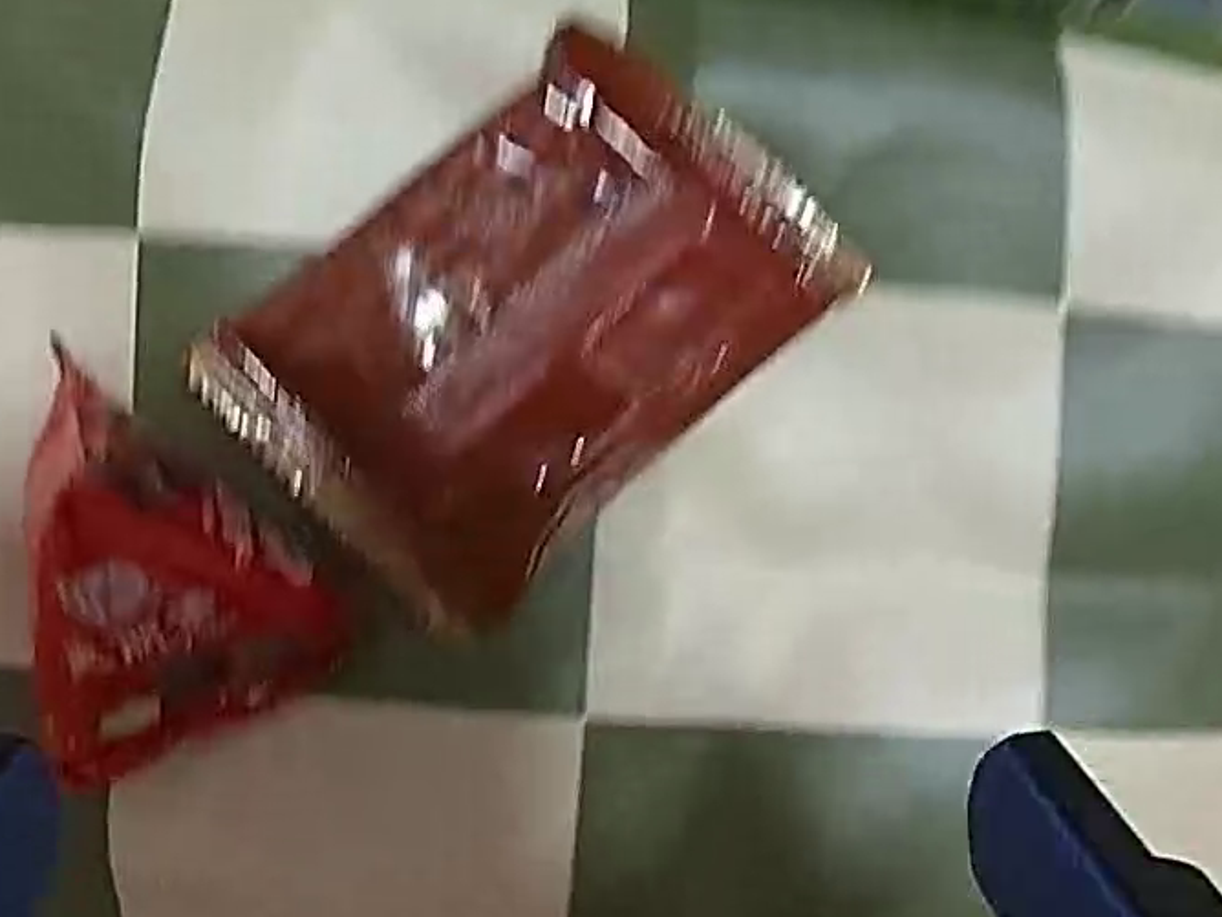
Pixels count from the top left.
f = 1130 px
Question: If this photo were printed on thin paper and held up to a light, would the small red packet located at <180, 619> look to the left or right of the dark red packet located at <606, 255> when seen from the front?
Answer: left

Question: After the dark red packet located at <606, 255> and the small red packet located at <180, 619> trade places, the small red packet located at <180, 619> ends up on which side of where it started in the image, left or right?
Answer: right

